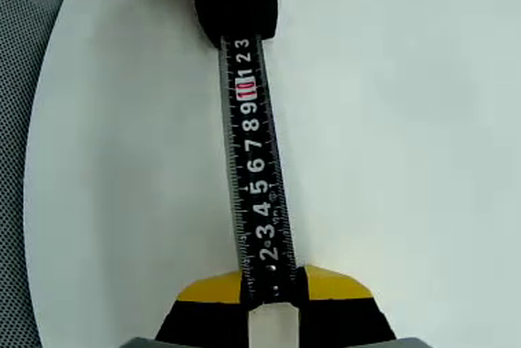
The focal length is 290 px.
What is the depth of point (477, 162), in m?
0.133
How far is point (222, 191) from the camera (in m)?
0.139
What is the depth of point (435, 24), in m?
0.163
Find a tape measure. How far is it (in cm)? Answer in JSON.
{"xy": [263, 231], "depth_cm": 11.7}
